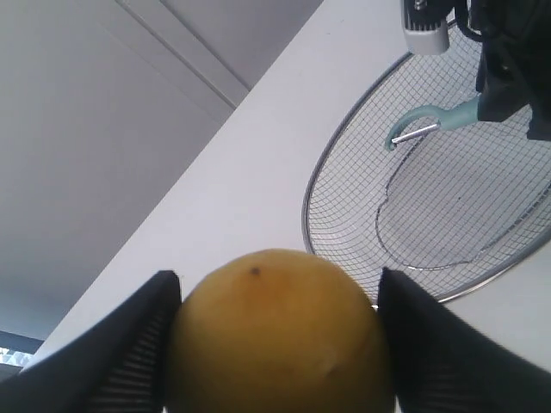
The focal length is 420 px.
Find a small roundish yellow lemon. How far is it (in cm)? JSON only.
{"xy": [276, 333], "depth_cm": 8.6}
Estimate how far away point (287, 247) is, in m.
0.477
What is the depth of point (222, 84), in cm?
105.7
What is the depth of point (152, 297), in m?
0.097
